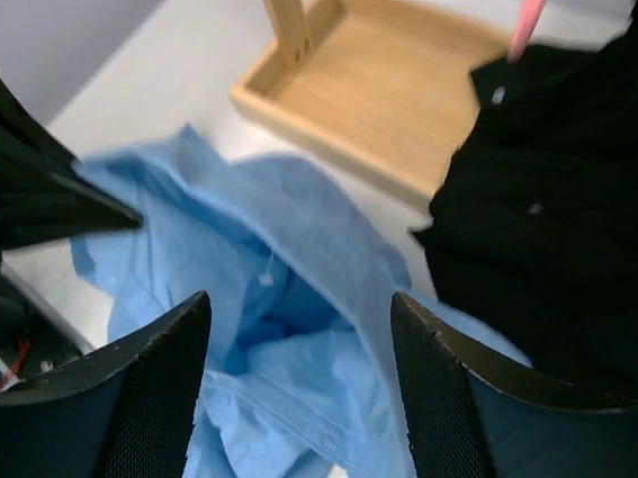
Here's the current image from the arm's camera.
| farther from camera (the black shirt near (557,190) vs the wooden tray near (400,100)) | The wooden tray |
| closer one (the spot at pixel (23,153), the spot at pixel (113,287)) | The spot at pixel (23,153) |
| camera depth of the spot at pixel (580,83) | 47.7cm |
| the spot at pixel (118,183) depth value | 23.7cm |
